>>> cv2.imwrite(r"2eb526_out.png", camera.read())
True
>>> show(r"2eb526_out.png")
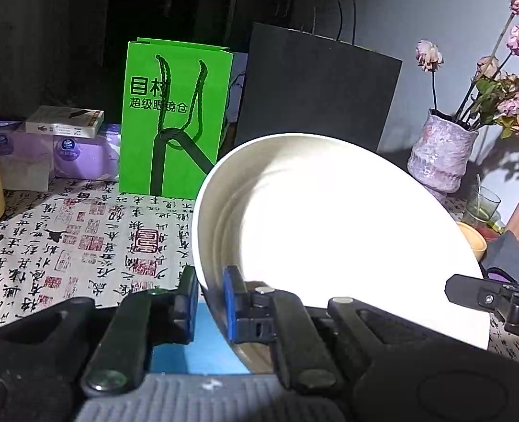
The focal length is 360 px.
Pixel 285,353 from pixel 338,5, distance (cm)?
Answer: 244.2
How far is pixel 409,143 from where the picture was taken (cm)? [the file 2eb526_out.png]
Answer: 137.6
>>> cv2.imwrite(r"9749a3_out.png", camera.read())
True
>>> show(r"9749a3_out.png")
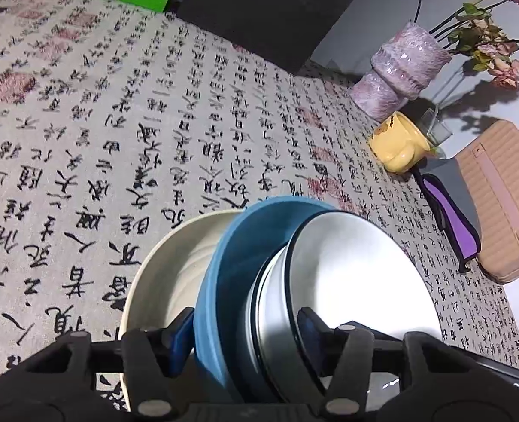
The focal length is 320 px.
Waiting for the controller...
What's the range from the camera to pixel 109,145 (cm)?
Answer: 25.7
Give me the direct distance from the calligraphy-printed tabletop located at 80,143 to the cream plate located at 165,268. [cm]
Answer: 14.7
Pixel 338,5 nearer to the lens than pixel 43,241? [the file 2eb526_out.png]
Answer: No
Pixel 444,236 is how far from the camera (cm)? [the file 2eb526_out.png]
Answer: 23.9
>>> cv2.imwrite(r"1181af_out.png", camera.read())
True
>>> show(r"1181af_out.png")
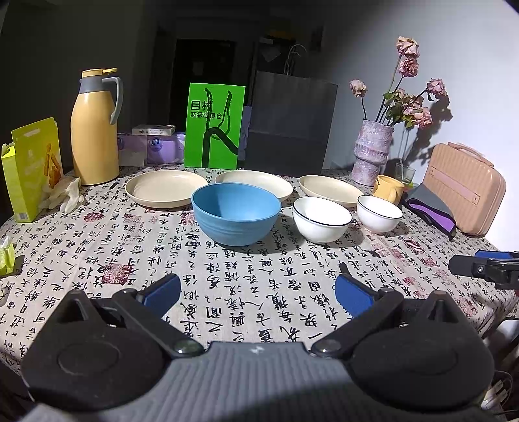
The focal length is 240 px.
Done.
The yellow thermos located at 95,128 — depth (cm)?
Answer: 49.0
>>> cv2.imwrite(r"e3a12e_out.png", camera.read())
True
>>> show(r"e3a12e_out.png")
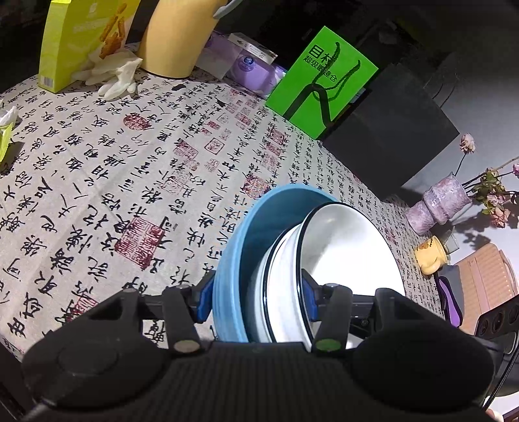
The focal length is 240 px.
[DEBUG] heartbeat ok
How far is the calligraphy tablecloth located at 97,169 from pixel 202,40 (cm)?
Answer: 36.3
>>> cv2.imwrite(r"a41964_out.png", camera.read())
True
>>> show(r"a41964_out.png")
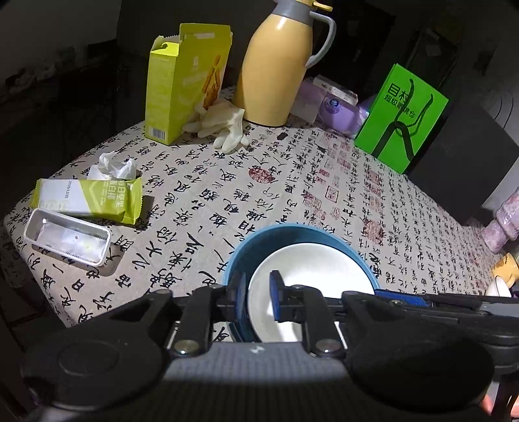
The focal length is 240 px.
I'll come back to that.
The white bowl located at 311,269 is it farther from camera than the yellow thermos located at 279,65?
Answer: No
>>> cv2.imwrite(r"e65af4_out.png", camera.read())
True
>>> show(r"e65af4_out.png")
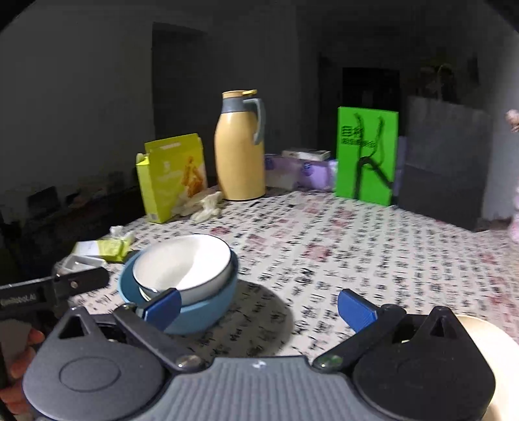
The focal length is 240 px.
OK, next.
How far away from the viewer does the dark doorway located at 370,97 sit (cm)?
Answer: 360.4
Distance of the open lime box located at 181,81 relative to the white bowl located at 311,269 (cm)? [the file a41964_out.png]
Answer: 31.9
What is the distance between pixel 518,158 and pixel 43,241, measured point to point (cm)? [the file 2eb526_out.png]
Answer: 115.9
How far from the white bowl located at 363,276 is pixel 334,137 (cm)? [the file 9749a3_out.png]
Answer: 35.7
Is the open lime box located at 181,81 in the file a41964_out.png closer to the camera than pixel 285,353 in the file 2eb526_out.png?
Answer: No
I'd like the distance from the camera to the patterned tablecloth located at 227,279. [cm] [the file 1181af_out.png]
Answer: 33.7
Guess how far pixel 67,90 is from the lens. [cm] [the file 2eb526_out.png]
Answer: 299.1
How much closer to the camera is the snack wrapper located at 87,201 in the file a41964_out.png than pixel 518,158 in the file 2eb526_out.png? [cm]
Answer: 60.6
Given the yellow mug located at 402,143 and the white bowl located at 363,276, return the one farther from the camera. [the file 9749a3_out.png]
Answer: yellow mug
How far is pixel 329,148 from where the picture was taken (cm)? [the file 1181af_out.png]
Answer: 195.4
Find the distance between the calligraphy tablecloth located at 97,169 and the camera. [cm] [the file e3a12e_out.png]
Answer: 23.5
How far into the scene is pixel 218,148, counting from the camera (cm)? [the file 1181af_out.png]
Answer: 75.0
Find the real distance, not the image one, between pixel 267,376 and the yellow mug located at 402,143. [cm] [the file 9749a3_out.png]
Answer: 50.3
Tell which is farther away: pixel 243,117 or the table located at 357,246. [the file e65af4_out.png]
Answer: pixel 243,117
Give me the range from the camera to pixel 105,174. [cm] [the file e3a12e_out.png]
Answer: 23.8
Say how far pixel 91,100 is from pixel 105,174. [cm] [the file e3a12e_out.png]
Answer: 16.7
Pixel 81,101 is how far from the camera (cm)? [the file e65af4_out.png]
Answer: 164.3
